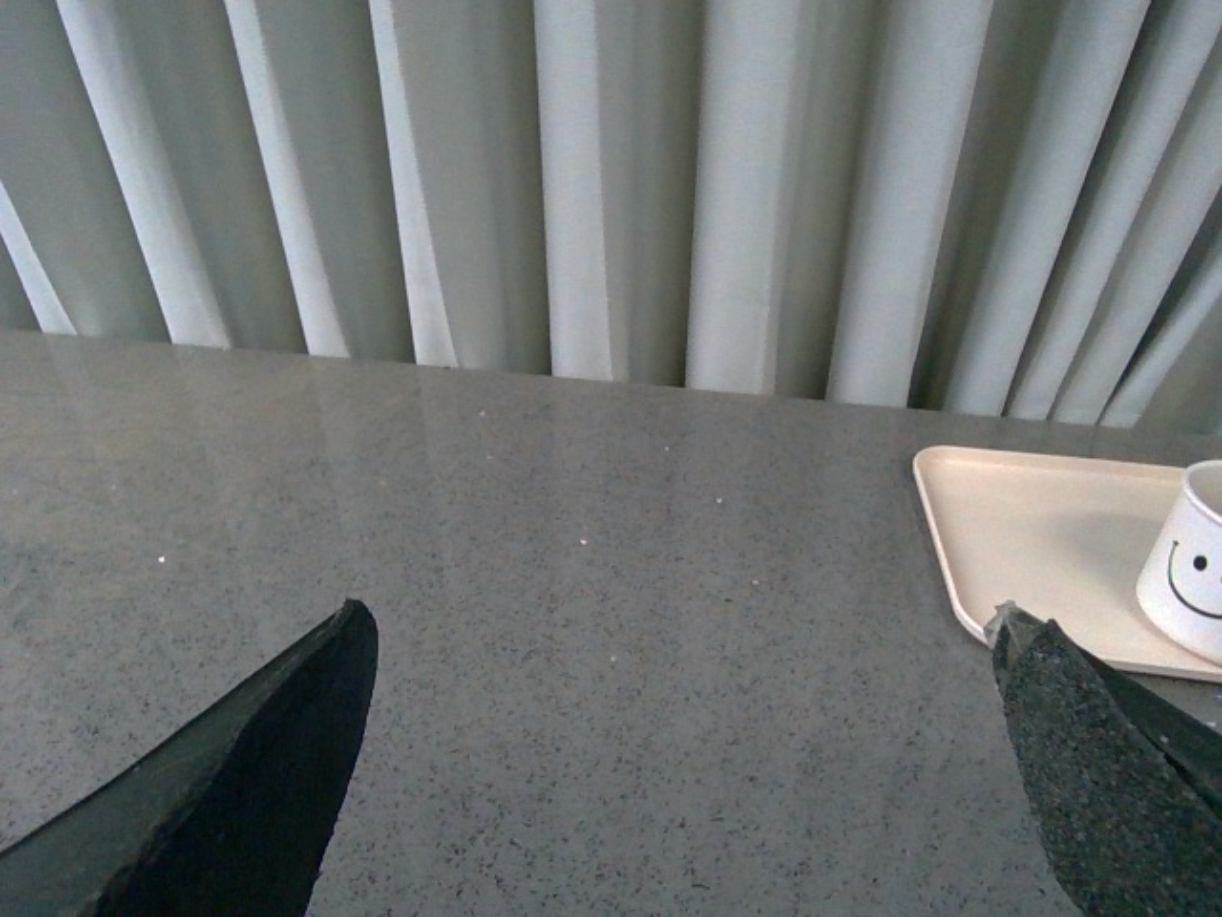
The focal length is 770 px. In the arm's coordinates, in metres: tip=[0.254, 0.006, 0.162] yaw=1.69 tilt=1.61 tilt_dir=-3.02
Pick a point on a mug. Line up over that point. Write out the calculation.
Mug: at (1180, 574)
Going straight down, the gripper lands: below the picture
Error right in the picture ≈ 0.310 m
Error up in the picture ≈ 0.259 m
Picture right, in the arm's axes = (cos(yaw), sin(yaw)) = (cos(1.69), sin(1.69)) = (-0.119, 0.993)
Picture up, in the arm's axes = (-sin(yaw), cos(yaw)) = (-0.993, -0.119)
Move = error right · picture right + error up · picture up = 0.310 · (-0.119, 0.993) + 0.259 · (-0.993, -0.119) = (-0.294, 0.277) m
Goal = tip + move = (0.254, 0.006) + (-0.294, 0.277) = (-0.040, 0.283) m
Length of the move = √((-0.294)² + 0.277²) = 0.404 m
Lined up before the move (within 0.02 m)? 0.404 ≥ 0.02, so no
